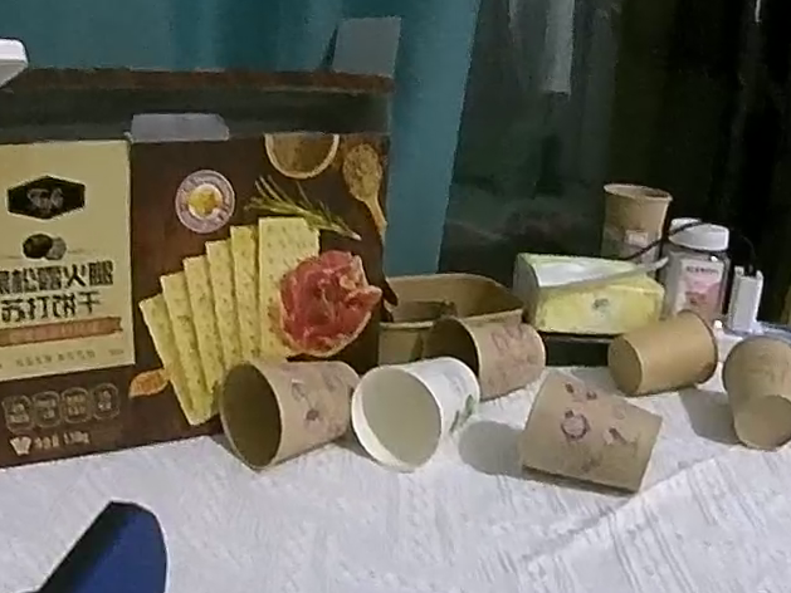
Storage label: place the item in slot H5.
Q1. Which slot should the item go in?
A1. Slot H5

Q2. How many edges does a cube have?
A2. A cube has twelve edges.

Q3. Does the brown cup at x=289, y=411 surpass 10 centimeters in width? Write 1 for yes and 0 for no.
A3. 0

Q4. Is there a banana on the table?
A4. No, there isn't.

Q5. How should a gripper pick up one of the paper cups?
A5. Grip it gently around the side so the thin paper doesn't get crushed.

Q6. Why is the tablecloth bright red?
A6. It isn't red; it's white.

